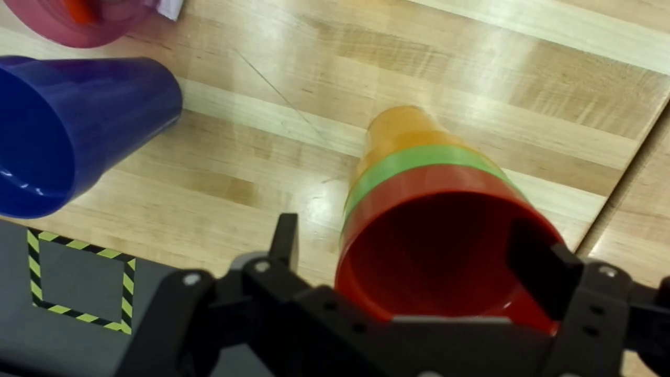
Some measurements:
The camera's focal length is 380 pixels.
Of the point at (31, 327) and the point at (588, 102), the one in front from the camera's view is the point at (588, 102).
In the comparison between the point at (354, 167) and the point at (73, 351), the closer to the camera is the point at (354, 167).
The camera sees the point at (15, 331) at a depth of 1.76m.
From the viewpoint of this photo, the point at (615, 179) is 0.33m away.
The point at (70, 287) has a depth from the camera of 1.63m.
